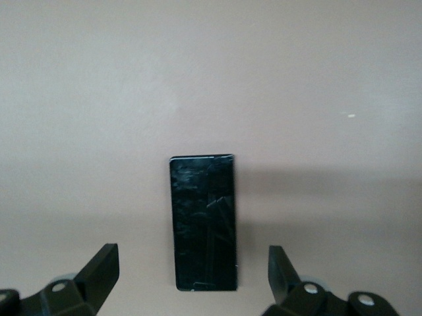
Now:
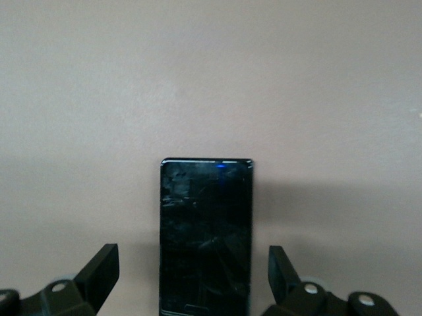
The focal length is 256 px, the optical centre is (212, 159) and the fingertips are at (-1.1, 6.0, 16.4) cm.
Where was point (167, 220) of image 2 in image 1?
[176, 200]
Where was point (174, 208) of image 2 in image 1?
[181, 191]
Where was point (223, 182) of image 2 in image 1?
[212, 171]
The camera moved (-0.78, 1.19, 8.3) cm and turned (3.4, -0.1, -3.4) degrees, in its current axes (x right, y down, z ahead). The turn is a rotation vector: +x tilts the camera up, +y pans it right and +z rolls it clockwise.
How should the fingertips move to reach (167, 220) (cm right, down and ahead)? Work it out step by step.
Match in image 1: (176, 200)
Lens distortion: small
With the camera's turn undone = (176, 200) rotated by (-3.4, 0.1, 3.4) degrees = (173, 213)
Shift in y = 213 - 220 = -7 px, too small to triangulate
Depth by eye ≈ 19.8 cm
Right of the camera = (x - centre x) * depth / focal length = (167 - 212) * 19.8 / 256 = -3.5 cm
Down from the camera = (y - centre y) * depth / focal length = (220 - 159) * 19.8 / 256 = 4.7 cm
Offset = (right, down, depth) - fingertips = (-3.5, 4.7, 19.8) - (-1.1, 6.0, 16.4) = (-2.4, -1.3, 3.4) cm
Between the fingers? no
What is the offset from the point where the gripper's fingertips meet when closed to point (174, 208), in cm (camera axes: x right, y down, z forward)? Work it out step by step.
Match in image 1: (181, 191)
Lens distortion: small
With the camera's turn undone = (181, 191) rotated by (-3.4, 0.1, 3.4) degrees = (179, 205)
Shift in x = 179 - 174 = 5 px, too small to triangulate
Depth by eye ≈ 19.8 cm
Right of the camera = (x - centre x) * depth / focal length = (174 - 212) * 19.8 / 256 = -2.9 cm
Down from the camera = (y - centre y) * depth / focal length = (208 - 159) * 19.8 / 256 = 3.8 cm
Offset = (right, down, depth) - fingertips = (-2.9, 3.8, 19.8) - (-1.1, 6.0, 16.4) = (-1.8, -2.2, 3.4) cm
Between the fingers? no
